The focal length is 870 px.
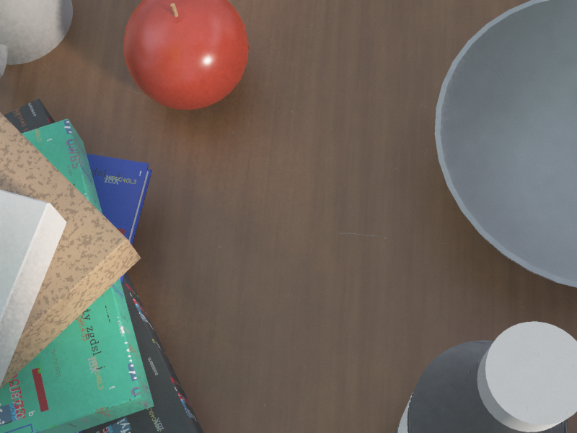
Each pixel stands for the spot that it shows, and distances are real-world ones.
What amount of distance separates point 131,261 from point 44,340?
0.056 m

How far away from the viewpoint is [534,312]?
0.493 meters

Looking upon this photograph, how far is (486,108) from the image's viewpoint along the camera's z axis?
1.711ft

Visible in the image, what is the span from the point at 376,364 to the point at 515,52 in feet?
0.665

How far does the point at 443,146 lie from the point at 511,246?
0.217ft

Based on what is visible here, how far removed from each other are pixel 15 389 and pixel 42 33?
0.790 ft

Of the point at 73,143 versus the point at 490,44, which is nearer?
the point at 73,143

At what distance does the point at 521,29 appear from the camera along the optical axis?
51.4 cm

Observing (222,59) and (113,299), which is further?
(222,59)

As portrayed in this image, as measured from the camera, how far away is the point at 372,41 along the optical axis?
0.561 meters

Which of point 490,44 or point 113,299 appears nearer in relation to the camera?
point 113,299

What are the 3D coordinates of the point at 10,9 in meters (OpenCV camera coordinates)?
(-0.165, -0.123, 0.520)

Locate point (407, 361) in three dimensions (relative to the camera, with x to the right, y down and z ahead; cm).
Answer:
(6.6, 8.1, 48.7)

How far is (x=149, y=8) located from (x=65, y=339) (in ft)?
0.644

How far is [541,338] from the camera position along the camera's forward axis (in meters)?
0.257

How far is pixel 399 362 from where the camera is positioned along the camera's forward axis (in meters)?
0.488

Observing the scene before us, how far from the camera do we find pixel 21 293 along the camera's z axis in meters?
0.388

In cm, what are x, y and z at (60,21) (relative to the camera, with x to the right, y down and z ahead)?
(-14.7, -12.6, 56.4)

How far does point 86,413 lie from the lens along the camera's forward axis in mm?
415

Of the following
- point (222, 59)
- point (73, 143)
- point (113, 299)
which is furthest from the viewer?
point (222, 59)

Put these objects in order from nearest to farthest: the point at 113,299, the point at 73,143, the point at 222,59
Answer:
1. the point at 113,299
2. the point at 73,143
3. the point at 222,59

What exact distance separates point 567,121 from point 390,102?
0.351 ft

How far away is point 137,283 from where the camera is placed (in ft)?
1.683
